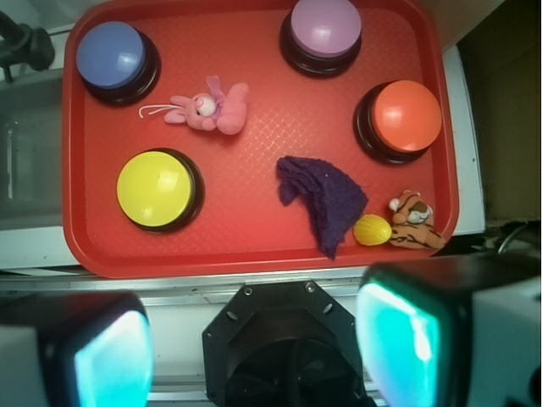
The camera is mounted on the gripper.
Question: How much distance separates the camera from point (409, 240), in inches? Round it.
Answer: 11

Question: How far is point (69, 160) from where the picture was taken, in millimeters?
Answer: 274

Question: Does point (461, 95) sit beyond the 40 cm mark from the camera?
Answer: No.

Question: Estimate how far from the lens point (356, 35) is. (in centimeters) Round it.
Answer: 27

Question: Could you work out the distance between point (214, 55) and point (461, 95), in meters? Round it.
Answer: 0.28

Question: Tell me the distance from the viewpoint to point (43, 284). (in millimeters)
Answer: 280

